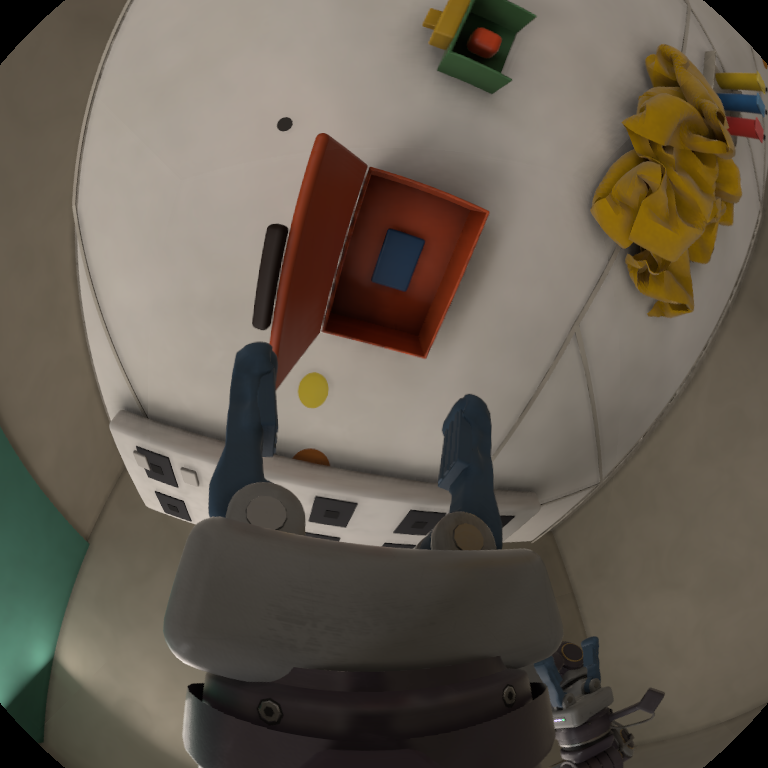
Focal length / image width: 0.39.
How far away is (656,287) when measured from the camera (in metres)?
0.268

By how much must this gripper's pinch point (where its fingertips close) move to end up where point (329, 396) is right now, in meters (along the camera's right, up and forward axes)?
(-0.065, -0.014, 0.270)

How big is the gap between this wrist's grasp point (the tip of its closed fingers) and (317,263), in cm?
10.8

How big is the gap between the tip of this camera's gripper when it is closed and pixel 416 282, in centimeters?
21.7

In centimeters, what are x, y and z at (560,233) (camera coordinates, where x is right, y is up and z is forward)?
(20.1, 17.2, 27.2)

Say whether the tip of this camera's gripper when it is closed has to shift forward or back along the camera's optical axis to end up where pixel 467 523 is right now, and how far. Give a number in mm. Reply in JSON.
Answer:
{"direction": "back", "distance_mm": 50}

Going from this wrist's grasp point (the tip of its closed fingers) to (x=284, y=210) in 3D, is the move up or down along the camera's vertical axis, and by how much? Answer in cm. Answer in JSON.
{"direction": "up", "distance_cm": 17.6}

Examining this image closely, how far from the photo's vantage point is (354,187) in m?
0.187

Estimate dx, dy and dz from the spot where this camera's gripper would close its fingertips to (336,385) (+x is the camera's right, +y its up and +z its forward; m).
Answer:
(-0.054, 0.000, 0.260)

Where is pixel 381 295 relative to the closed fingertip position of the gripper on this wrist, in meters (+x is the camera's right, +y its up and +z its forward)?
(0.005, 0.097, 0.190)

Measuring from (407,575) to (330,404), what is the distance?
36.6cm

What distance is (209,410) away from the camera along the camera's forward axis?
15.73 inches

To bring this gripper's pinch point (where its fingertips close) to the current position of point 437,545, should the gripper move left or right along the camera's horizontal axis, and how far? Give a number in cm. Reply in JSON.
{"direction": "right", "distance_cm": 2.0}

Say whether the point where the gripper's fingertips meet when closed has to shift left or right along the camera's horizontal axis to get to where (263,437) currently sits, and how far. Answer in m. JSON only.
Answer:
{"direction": "left", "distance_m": 0.029}

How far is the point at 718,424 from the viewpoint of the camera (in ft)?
3.549

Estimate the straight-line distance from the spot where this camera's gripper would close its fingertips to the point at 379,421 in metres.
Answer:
0.304

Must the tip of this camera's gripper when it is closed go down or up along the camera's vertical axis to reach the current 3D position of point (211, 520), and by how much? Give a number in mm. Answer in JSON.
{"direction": "down", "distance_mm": 20}

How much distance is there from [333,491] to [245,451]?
398 mm

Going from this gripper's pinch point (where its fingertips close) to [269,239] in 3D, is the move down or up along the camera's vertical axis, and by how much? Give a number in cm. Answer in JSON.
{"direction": "up", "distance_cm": 7.3}

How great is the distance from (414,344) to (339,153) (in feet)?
0.714
